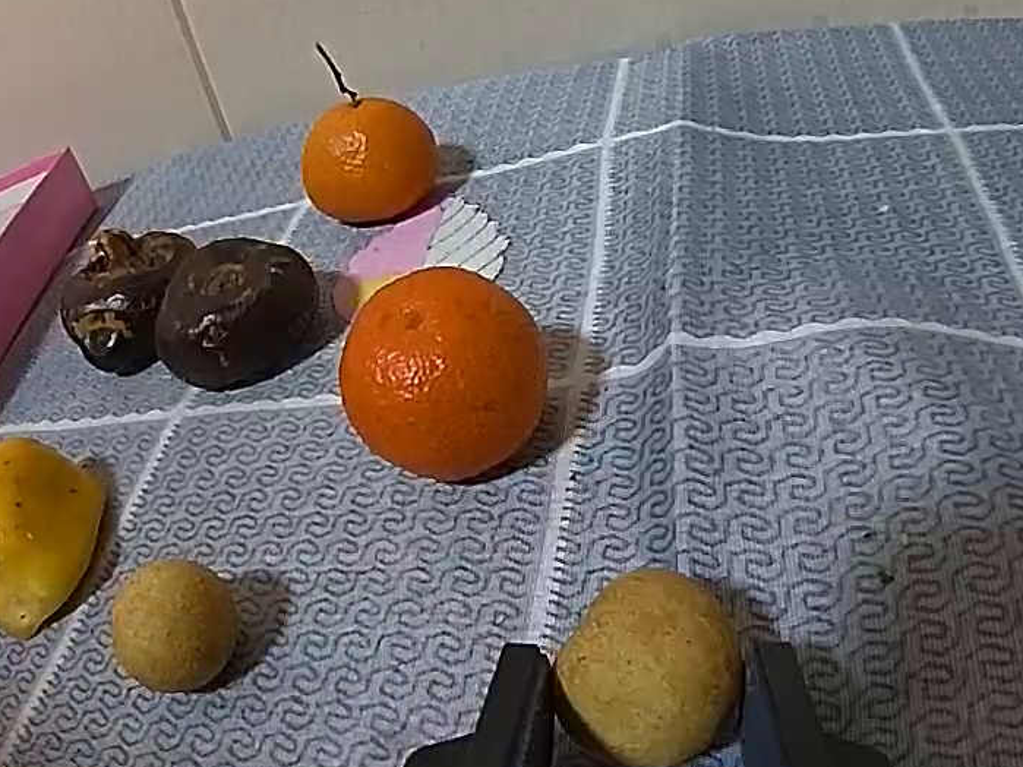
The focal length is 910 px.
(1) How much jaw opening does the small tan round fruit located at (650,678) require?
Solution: roughly 2cm
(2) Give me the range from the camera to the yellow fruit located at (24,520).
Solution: roughly 15cm
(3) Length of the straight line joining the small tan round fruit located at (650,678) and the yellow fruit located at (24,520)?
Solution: roughly 14cm
